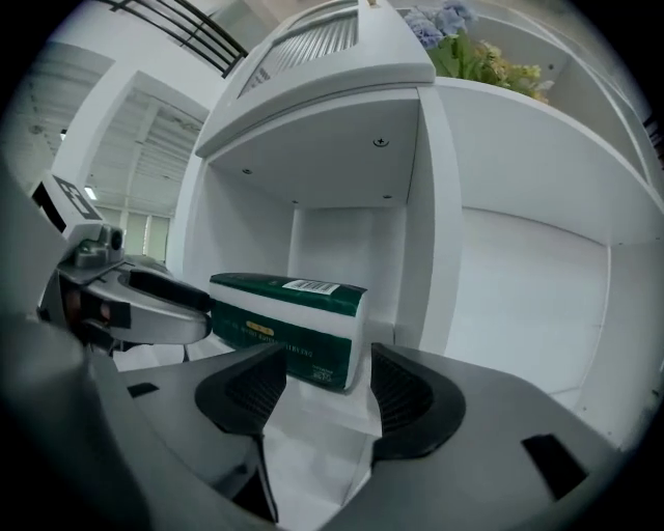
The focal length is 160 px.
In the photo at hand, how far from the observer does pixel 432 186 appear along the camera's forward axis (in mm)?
74

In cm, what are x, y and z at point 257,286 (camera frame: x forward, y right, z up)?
(12.7, -6.4, -1.8)

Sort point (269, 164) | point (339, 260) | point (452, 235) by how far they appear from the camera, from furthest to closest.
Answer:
point (339, 260)
point (269, 164)
point (452, 235)

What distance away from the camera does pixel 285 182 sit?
22.9 cm

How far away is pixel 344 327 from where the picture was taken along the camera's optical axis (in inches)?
3.91

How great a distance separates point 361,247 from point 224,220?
25.1 centimetres

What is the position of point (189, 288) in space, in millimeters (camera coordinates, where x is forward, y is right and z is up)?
(136, -156, -25)

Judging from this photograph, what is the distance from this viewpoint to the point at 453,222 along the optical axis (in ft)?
0.22

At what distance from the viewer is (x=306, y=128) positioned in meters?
0.12

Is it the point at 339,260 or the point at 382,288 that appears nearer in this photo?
the point at 382,288

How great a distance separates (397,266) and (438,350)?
0.768 feet

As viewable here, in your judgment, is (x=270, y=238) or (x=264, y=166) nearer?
(x=264, y=166)

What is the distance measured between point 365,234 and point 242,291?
253mm

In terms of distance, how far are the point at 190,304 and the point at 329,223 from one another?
0.29 meters

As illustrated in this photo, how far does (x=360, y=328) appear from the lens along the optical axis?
0.329 feet

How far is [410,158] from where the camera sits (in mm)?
139

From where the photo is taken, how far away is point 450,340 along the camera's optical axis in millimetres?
250

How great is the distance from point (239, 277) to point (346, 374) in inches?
5.10

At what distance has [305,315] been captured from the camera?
4.27 inches

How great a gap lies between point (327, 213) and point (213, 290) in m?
0.27

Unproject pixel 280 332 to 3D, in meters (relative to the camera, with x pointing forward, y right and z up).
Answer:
(0.116, -0.041, -0.053)

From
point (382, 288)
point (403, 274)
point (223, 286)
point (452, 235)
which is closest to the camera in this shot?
point (452, 235)

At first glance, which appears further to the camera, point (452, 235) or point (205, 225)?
point (205, 225)
